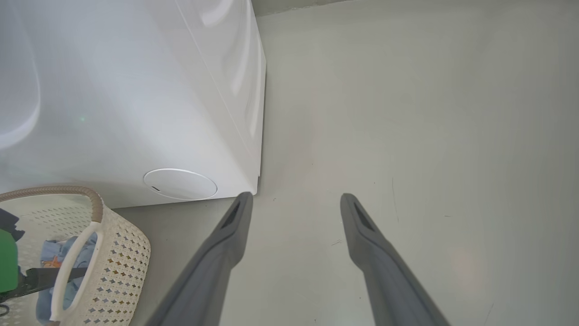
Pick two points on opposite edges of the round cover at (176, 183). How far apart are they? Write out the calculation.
Physical span ≈ 10.5 cm
Edges: (144, 178), (216, 190)
Span in pixels = √((216 − 144)² + (190 − 178)²) = 73 px
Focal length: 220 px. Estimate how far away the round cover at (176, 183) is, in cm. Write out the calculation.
Depth = focal length × physical span / span in pixels = 220 × 10.5 / 73 = 31.6 cm
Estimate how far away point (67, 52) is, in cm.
16.4
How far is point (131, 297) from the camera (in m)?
0.317
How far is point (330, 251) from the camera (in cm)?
33.1
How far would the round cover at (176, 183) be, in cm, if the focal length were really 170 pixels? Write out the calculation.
Depth = focal length × physical span / span in pixels = 170 × 10.5 / 73 = 24.5 cm
